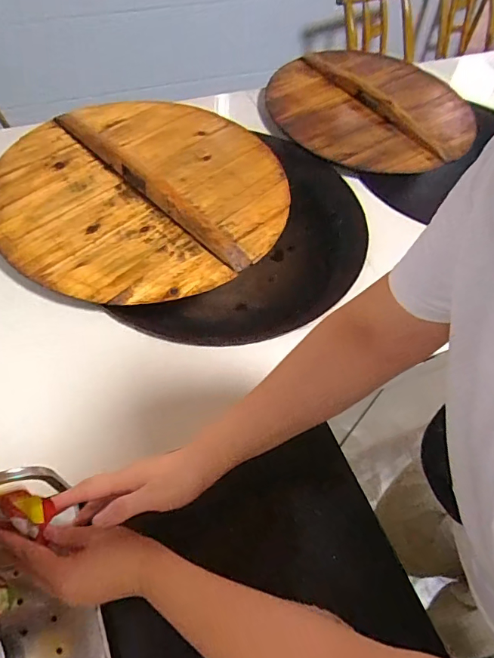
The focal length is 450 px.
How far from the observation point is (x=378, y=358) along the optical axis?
0.439 meters

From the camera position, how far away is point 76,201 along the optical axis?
0.824m

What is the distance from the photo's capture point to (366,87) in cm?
108.3

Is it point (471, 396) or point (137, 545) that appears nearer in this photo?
point (471, 396)

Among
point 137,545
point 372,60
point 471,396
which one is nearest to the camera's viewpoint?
point 471,396

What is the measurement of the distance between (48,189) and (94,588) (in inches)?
27.31

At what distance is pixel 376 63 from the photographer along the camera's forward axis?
44.62 inches

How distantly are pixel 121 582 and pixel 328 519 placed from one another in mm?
318

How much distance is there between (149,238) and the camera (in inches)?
31.14

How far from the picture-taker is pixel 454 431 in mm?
424

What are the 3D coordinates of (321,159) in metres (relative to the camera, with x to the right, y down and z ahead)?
(0.158, -0.360, 0.963)

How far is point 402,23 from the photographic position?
1.936 m

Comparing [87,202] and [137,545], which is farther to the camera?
[87,202]

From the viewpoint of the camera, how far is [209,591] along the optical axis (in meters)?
0.389

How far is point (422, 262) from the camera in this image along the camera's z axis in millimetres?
392

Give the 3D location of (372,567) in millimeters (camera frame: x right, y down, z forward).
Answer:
(160, 304, 579)

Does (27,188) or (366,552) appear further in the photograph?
(27,188)

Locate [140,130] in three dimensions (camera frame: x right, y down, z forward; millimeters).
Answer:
(-221, -412, 940)

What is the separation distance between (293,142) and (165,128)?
274 mm

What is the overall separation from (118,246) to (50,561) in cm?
50.5

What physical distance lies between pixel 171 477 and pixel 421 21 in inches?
91.99

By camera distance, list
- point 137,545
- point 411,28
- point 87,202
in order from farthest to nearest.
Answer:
point 411,28, point 87,202, point 137,545

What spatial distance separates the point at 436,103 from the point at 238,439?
40.02 inches
